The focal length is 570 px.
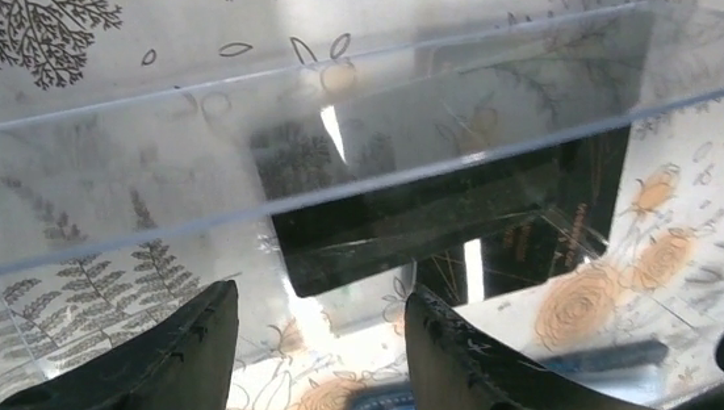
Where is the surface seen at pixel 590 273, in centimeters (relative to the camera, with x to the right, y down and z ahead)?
(8.8, 2.7, 22.4)

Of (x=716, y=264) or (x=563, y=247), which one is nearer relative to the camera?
(x=563, y=247)

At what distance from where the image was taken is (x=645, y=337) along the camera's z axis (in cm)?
26.1

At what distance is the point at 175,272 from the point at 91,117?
4.8 centimetres

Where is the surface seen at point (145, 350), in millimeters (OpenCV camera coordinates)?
(-37, 25, 92)

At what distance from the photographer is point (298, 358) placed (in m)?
0.184

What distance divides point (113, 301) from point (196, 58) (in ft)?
0.228

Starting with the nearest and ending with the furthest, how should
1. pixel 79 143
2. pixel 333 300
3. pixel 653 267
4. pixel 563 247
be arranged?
pixel 79 143, pixel 333 300, pixel 563 247, pixel 653 267

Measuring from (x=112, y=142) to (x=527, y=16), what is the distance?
11.3 cm

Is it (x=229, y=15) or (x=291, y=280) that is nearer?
(x=229, y=15)

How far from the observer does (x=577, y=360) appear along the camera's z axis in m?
0.247

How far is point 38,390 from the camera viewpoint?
0.074 metres

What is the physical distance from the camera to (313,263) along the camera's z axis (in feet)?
0.549

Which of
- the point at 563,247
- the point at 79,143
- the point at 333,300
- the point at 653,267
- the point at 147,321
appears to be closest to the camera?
the point at 79,143

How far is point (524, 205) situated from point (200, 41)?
11.6 centimetres

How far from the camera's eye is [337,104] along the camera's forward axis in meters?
0.148

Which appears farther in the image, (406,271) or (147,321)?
(406,271)

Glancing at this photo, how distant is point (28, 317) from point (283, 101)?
0.285 ft

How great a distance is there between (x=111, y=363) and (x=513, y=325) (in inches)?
6.54

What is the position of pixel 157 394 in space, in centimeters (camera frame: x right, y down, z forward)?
(-2.9, 2.7, 7.6)

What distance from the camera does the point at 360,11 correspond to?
0.455 feet

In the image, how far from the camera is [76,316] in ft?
0.478

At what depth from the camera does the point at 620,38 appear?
0.164 metres
